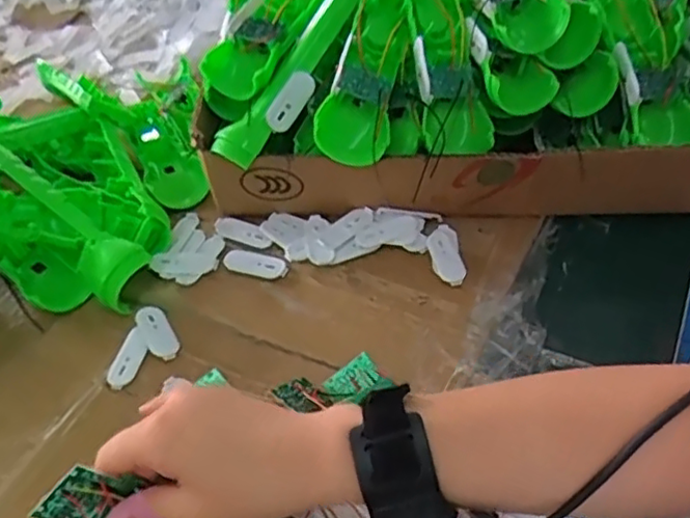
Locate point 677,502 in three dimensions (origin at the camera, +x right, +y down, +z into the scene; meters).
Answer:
(0.161, 0.119, 0.308)

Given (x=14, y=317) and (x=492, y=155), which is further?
(x=14, y=317)

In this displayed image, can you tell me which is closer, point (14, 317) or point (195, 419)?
point (195, 419)

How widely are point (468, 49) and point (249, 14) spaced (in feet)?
0.552

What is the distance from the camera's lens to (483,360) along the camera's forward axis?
442mm

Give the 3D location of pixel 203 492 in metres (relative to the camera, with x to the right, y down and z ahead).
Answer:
(-0.065, 0.109, 0.316)

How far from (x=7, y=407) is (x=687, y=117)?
519mm

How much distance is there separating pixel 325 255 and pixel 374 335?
0.079 meters

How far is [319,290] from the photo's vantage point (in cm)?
49.2

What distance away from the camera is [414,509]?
306 mm

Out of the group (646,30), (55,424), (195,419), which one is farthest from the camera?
(646,30)

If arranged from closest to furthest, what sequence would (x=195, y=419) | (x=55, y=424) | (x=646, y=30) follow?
1. (x=195, y=419)
2. (x=55, y=424)
3. (x=646, y=30)

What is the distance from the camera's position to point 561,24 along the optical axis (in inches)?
17.98

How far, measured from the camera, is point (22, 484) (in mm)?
425

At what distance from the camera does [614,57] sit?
1.541ft

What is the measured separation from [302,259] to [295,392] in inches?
4.50

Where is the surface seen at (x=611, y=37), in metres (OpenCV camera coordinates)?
(0.195, -0.161, 0.483)

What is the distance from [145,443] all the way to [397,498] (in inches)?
4.73

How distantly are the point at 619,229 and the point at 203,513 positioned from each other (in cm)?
36.5

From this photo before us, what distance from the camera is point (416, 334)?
45.7 centimetres

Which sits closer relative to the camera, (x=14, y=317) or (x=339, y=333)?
(x=339, y=333)

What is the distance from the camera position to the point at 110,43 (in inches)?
30.02

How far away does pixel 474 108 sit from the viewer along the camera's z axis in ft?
1.599
